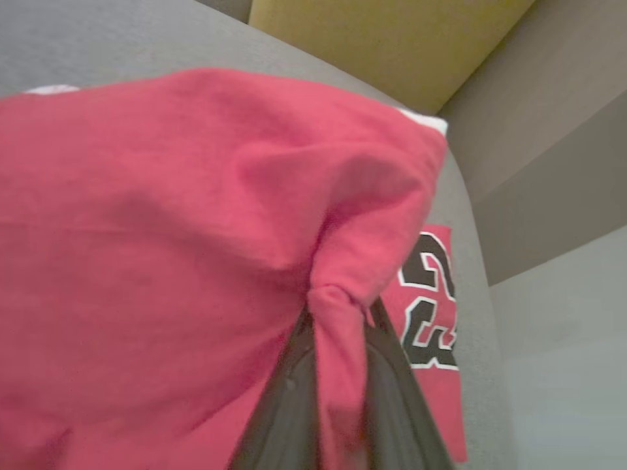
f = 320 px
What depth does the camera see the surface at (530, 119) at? 36.0 cm
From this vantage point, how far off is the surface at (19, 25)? 21.7 cm
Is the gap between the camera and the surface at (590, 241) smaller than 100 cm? Yes
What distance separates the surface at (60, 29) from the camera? 22.9 cm
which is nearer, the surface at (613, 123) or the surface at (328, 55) The surface at (613, 123)
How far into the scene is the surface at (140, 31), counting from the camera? 26.3 cm
